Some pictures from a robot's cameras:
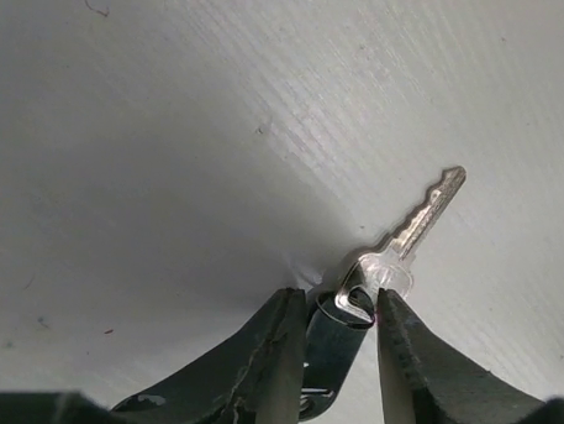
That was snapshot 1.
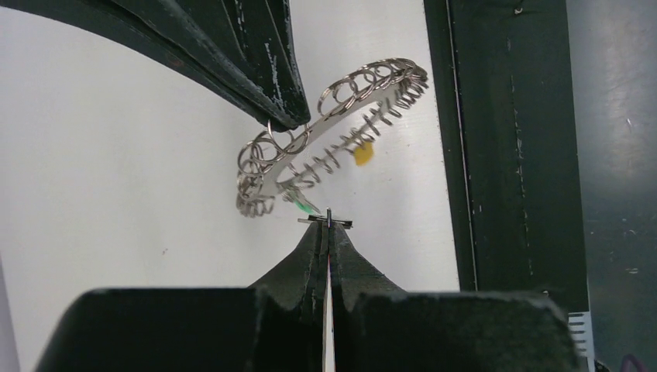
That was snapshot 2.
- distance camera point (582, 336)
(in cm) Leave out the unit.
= 41.4
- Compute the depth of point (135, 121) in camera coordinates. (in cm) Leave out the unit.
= 48.9
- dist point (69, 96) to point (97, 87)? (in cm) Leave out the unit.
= 5.1
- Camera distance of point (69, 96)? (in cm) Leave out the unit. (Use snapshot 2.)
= 50.5
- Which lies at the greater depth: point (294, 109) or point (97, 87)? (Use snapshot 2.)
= point (97, 87)
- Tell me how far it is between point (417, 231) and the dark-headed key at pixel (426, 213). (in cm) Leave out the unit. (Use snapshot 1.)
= 0.6
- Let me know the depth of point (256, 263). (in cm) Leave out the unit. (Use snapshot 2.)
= 47.4
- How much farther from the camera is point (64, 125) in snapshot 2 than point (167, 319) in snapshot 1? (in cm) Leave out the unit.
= 36.8
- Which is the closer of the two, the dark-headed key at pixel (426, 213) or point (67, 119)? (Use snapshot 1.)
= point (67, 119)
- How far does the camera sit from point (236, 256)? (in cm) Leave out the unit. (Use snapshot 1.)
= 13.9
